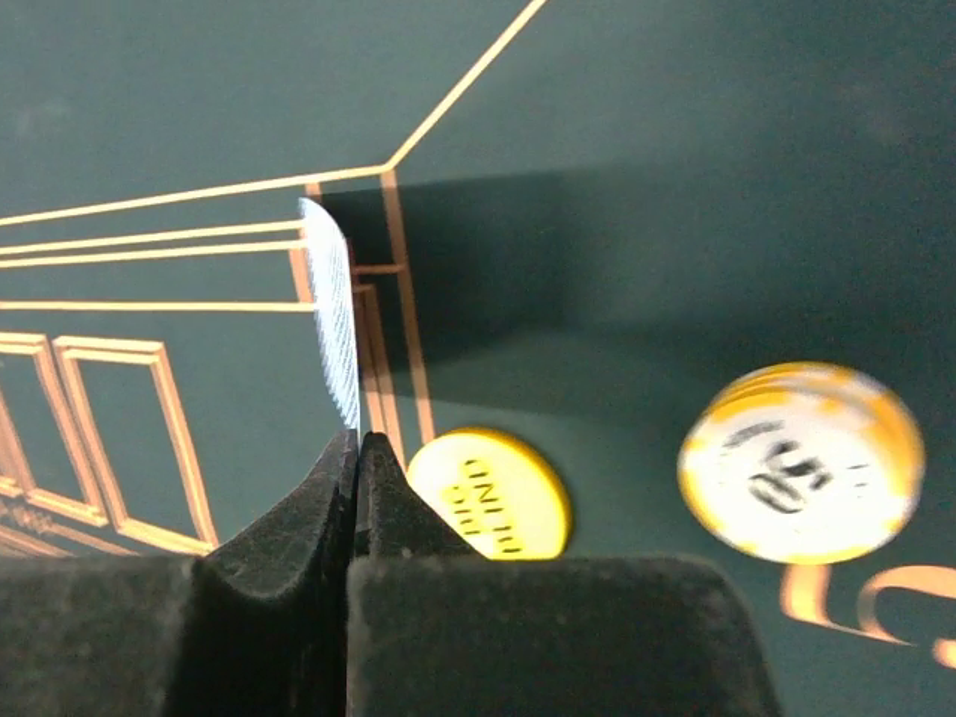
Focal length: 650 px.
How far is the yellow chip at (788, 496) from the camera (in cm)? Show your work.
Actual span ≈ 3.9 cm
Edges: (758, 557), (838, 396)
Span in the image = √((838 - 758)² + (557 - 396)²) = 180 px
Distance = focal length · actual span / span in the image = 650 · 3.9 / 180 = 14.1 cm
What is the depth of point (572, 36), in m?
0.143
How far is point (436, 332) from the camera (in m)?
0.190
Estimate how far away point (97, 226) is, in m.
0.261
